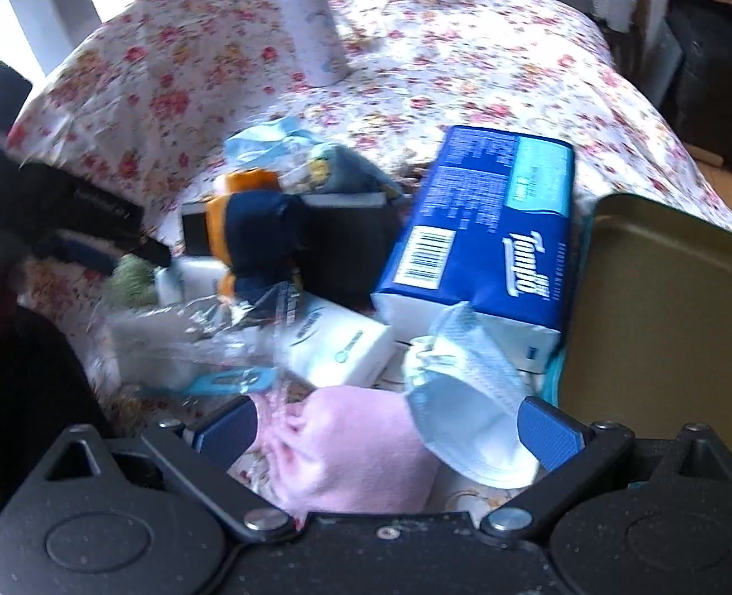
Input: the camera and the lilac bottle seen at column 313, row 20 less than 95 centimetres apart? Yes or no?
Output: yes
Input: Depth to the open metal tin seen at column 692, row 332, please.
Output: 21.9 centimetres
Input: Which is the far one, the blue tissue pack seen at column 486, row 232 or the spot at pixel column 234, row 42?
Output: the spot at pixel column 234, row 42
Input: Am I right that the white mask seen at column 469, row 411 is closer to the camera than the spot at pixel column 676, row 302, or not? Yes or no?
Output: yes
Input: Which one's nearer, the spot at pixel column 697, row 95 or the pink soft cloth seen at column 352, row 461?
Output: the pink soft cloth seen at column 352, row 461
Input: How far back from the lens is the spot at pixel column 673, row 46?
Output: 66.9 centimetres
